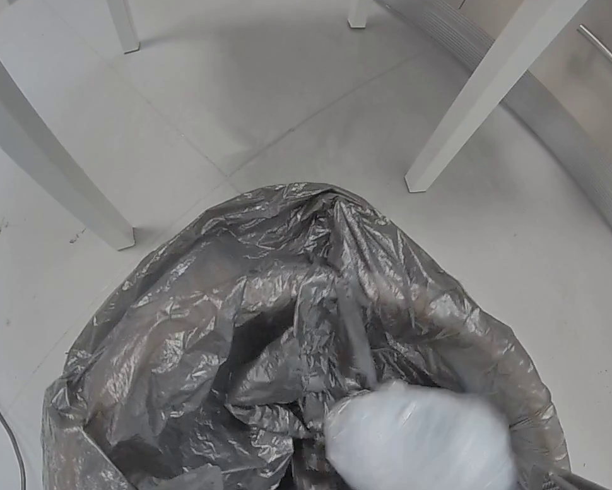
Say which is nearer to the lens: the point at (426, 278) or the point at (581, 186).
I'd say the point at (426, 278).
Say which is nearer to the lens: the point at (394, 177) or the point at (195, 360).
I'd say the point at (195, 360).
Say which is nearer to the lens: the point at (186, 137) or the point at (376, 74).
I'd say the point at (186, 137).
